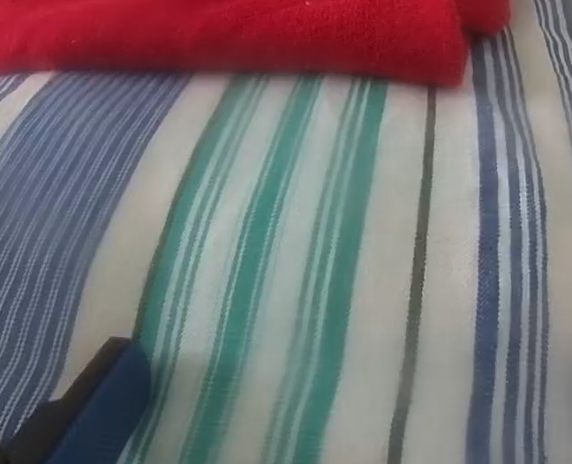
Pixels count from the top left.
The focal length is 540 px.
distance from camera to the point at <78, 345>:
0.101 metres
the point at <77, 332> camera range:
0.103 metres
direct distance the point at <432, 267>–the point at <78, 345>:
0.073 metres
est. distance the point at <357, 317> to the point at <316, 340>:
0.009 metres
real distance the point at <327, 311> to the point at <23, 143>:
0.103 metres
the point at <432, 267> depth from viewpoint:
0.106 metres
